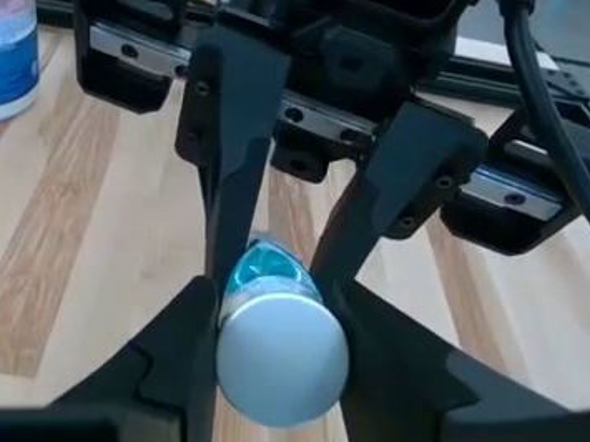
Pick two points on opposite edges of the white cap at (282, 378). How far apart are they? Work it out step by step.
Physical size ≈ 2.2 cm
Endpoints: (282, 294), (282, 426)
Size in pixels = 426 - 294 = 132 px
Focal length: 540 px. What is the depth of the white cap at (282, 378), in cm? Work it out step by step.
Distance from the camera = focal length × physical size / size in pixels = 540 × 2.2 / 132 = 9.0 cm
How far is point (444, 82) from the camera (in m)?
0.618
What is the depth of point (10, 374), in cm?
29.6
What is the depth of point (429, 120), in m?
0.159
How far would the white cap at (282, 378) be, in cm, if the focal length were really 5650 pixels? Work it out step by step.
Distance from the camera = focal length × physical size / size in pixels = 5650 × 2.2 / 132 = 94.2 cm
